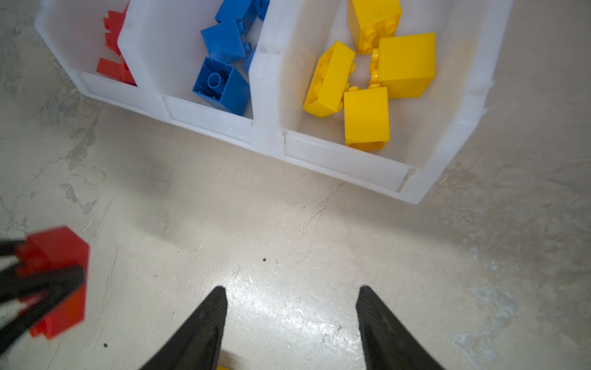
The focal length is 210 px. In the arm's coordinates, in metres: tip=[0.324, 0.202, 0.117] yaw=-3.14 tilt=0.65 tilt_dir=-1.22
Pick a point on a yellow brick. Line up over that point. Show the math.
Yellow brick: pixel (366, 103)
Where the gripper would land: (318, 255)
Offset right in the image ~ 0.045 m
Offset up in the image ~ 0.115 m
Image right, in the arm's axes = (cos(yaw), sin(yaw)) = (cos(-3.14), sin(-3.14)) = (-1.000, -0.002)
Image up, in the arm's axes = (-sin(yaw), cos(yaw)) = (0.002, -1.000)
Move = offset right * image right + offset up * image up = 0.045 * (-1.000, -0.002) + 0.115 * (0.002, -1.000) = (-0.045, -0.115) m
New position = tip + move = (0.324, 0.202) + (-0.045, -0.115) = (0.279, 0.087) m
Distance to move = sqrt((-0.045)**2 + (-0.115)**2) = 0.123 m
Lined up before moving (within 0.02 m)? 0.123 >= 0.02, so no
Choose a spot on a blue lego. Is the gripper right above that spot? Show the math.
Blue lego: pixel (222, 36)
Where the gripper would land: (318, 255)
Offset right in the image ~ -0.086 m
Offset up in the image ~ 0.200 m
Image right, in the arm's axes = (cos(yaw), sin(yaw)) = (cos(-3.14), sin(-3.14)) = (-1.000, -0.002)
Image up, in the arm's axes = (-sin(yaw), cos(yaw)) = (0.002, -1.000)
Move = offset right * image right + offset up * image up = -0.086 * (-1.000, -0.002) + 0.200 * (0.002, -1.000) = (0.086, -0.200) m
New position = tip + move = (0.324, 0.202) + (0.086, -0.200) = (0.410, 0.002) m
Distance to move = sqrt(0.086**2 + (-0.200)**2) = 0.218 m
Lined up (within 0.02 m)? 0.218 >= 0.02, so no
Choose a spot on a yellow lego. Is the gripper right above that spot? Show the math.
Yellow lego: pixel (335, 67)
Where the gripper would land: (318, 255)
Offset right in the image ~ 0.023 m
Offset up in the image ~ 0.145 m
Image right, in the arm's axes = (cos(yaw), sin(yaw)) = (cos(-3.14), sin(-3.14)) = (-1.000, -0.002)
Image up, in the arm's axes = (-sin(yaw), cos(yaw)) = (0.002, -1.000)
Move = offset right * image right + offset up * image up = 0.023 * (-1.000, -0.002) + 0.145 * (0.002, -1.000) = (-0.023, -0.145) m
New position = tip + move = (0.324, 0.202) + (-0.023, -0.145) = (0.301, 0.057) m
Distance to move = sqrt((-0.023)**2 + (-0.145)**2) = 0.147 m
Lined up (within 0.02 m)? 0.147 >= 0.02, so no
